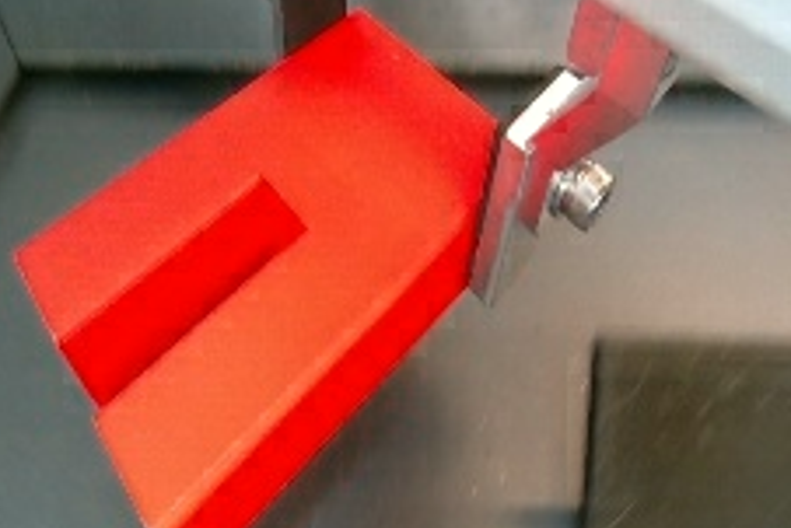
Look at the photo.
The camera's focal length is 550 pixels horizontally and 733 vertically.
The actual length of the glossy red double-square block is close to 11 centimetres.
